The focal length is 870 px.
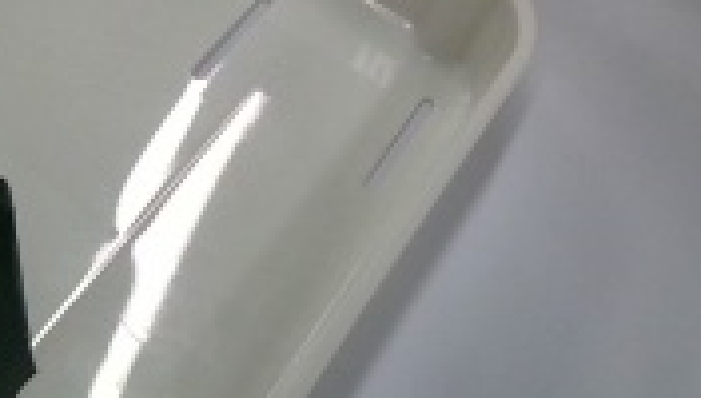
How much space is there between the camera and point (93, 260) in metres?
0.208

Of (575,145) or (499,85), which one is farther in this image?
(575,145)

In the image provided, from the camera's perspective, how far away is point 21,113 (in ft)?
0.721

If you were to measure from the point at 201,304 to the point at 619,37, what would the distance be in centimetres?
15.5

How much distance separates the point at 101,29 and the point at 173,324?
8.5cm

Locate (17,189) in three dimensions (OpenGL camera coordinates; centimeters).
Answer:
(-8.2, 0.3, -21.2)

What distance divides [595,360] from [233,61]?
0.407 ft

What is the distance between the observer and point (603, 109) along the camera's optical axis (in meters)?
0.257

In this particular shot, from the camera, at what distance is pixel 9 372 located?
8.9 centimetres

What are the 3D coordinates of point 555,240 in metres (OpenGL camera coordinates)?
(0.055, -0.011, -0.235)

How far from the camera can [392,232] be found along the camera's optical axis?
0.216 m

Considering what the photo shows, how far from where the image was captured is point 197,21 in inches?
9.46

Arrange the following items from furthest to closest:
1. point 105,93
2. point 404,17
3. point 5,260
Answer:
point 404,17, point 105,93, point 5,260

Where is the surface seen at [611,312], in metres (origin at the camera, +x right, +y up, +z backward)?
(0.068, -0.029, -0.229)

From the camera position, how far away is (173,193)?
0.717 feet

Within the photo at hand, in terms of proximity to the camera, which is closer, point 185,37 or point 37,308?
point 37,308

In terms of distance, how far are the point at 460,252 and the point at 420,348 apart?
29mm

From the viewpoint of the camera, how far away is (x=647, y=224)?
9.55 inches

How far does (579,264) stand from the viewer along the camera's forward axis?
23.3cm

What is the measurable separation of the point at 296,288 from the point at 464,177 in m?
0.057

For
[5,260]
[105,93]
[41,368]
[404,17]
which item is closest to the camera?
[5,260]

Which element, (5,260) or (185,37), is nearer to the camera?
(5,260)

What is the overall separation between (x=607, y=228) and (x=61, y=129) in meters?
0.148
